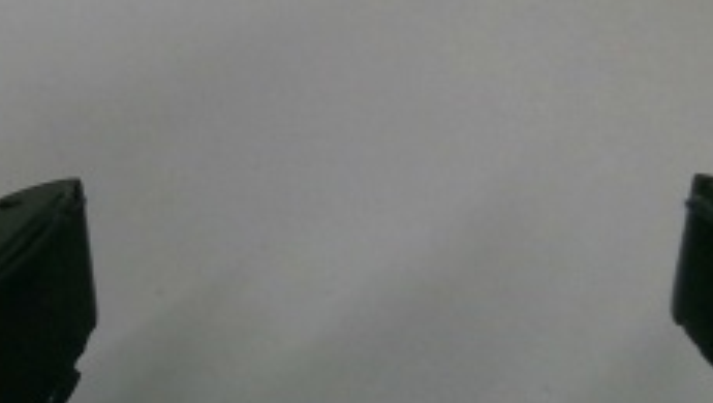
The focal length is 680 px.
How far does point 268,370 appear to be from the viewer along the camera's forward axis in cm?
12.4

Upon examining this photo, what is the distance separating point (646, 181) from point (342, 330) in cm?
7.9

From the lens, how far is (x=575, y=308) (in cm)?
13.8

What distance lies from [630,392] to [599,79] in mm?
78

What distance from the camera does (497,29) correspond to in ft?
0.576

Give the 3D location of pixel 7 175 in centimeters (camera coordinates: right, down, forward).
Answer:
(-7.4, -0.6, 13.7)

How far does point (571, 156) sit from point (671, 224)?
0.083 feet

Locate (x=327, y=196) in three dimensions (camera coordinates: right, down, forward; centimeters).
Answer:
(-0.6, -0.1, 14.4)

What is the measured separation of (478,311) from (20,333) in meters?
0.088

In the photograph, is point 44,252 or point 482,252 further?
point 482,252

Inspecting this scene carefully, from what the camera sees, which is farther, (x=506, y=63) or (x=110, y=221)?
(x=506, y=63)

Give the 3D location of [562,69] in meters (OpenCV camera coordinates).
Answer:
(0.051, -0.033, 0.171)

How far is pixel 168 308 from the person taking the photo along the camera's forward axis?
0.128m

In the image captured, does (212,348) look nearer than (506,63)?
Yes

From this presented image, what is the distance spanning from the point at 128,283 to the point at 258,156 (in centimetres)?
3.9

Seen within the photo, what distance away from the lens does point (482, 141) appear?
0.157 meters

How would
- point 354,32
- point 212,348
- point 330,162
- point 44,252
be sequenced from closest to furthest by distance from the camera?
point 44,252
point 212,348
point 330,162
point 354,32

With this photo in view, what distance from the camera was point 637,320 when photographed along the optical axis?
0.138 metres

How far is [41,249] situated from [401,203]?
8.4 centimetres

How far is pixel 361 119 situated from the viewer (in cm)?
15.5

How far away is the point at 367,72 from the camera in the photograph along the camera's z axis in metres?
0.163

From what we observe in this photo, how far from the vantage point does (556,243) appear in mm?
145

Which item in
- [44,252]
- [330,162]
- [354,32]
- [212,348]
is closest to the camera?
[44,252]
